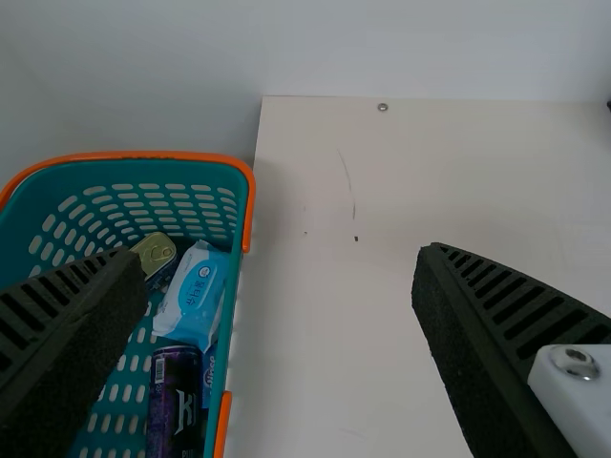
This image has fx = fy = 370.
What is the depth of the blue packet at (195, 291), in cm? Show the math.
Real span: about 13.7 cm
Opposite edges: (179, 339), (211, 245)
Span in the image = sqrt((211 - 179)^2 + (339 - 245)^2) = 99 px
Depth = focal length * real span / span in the image = 370 * 13.7 / 99 = 51.2 cm
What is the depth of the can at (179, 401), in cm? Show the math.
Real span: about 5.9 cm
Opposite edges: (148, 401), (200, 401)
Span in the image = 200 - 148 = 52 px
Depth = focal length * real span / span in the image = 370 * 5.9 / 52 = 42.0 cm
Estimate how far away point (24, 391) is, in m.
0.07
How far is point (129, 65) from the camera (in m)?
0.50
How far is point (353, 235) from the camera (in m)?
0.43
